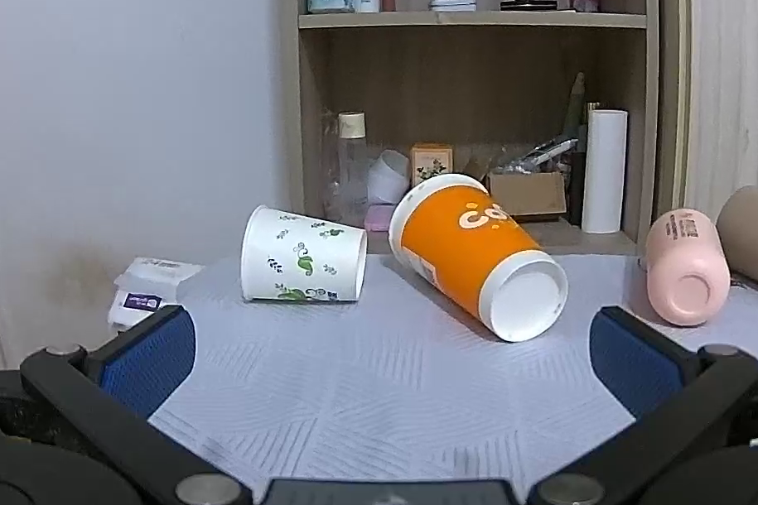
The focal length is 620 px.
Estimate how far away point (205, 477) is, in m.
0.063
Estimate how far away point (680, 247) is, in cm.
39.8
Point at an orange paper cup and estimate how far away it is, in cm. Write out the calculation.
Pixel: (474, 256)
Endpoints: (448, 300), (512, 217)
Size in pixels = sqrt((512 - 448)^2 + (300 - 217)^2) = 105 px
Actual size ≈ 7.3 cm
Depth = focal length * actual size / size in pixels = 620 * 7.3 / 105 = 43.1 cm
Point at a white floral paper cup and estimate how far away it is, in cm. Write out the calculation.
Pixel: (301, 267)
Endpoints: (240, 253), (366, 264)
Size in pixels = sqrt((366 - 240)^2 + (264 - 253)^2) = 126 px
Actual size ≈ 9.0 cm
Depth = focal length * actual size / size in pixels = 620 * 9.0 / 126 = 44.3 cm
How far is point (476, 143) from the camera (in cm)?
110.3
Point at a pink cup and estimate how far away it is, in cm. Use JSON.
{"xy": [687, 267], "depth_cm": 38.3}
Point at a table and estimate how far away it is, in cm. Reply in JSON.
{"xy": [378, 386], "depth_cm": 34.1}
